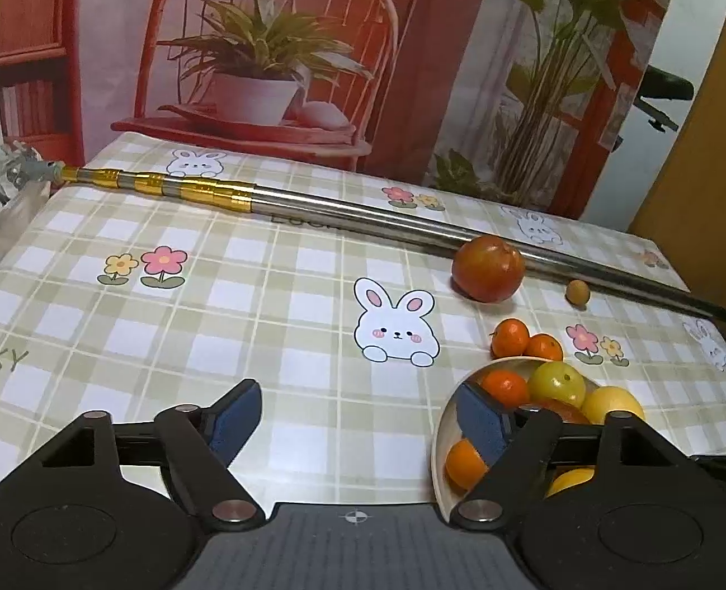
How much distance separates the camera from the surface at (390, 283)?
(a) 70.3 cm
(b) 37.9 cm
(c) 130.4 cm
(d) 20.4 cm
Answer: (b)
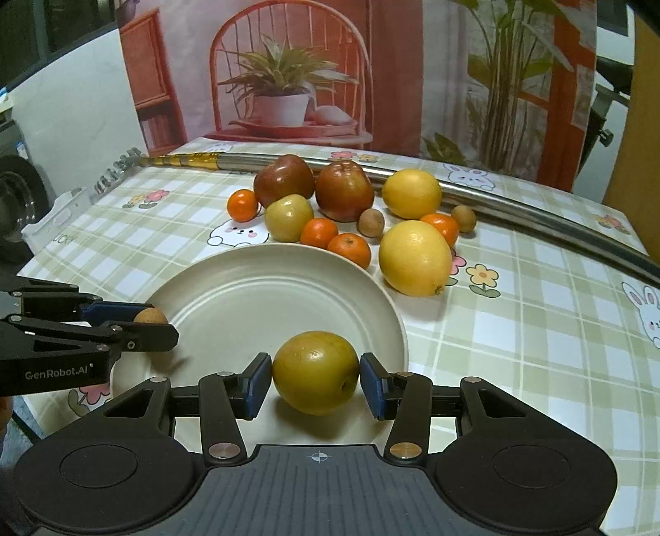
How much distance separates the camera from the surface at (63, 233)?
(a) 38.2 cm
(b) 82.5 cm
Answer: (a)
